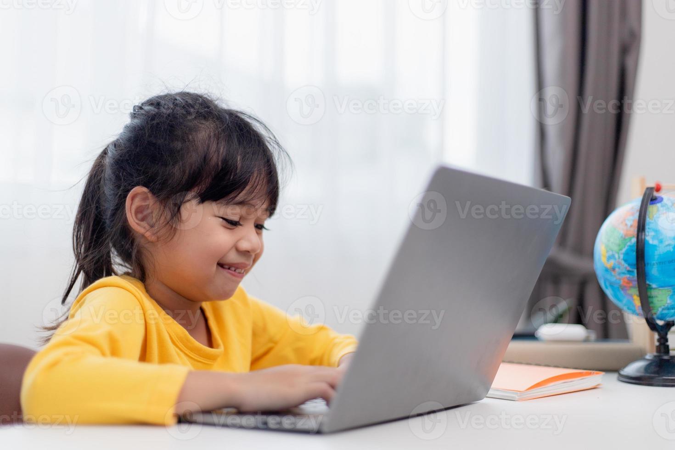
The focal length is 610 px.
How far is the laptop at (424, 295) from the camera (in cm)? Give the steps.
Edge pixels: (182, 420), (568, 197)
True size ≈ 43.6 cm
Size in pixels = √((568 − 182)² + (420 − 197)²) = 446 px
Depth = focal length × true size ÷ size in pixels = 610 × 43.6 ÷ 446 = 59.6 cm
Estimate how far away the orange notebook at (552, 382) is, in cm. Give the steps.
Edge pixels: (495, 376), (599, 386)
True size ≈ 15.1 cm
Size in pixels = √((599 − 495)² + (386 − 376)²) = 104 px
Depth = focal length × true size ÷ size in pixels = 610 × 15.1 ÷ 104 = 88.6 cm
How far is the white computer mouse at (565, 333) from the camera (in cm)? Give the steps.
Edge pixels: (534, 332), (595, 334)
True size ≈ 12.1 cm
Size in pixels = √((595 − 534)² + (334 − 332)²) = 61 px
Depth = focal length × true size ÷ size in pixels = 610 × 12.1 ÷ 61 = 121.0 cm
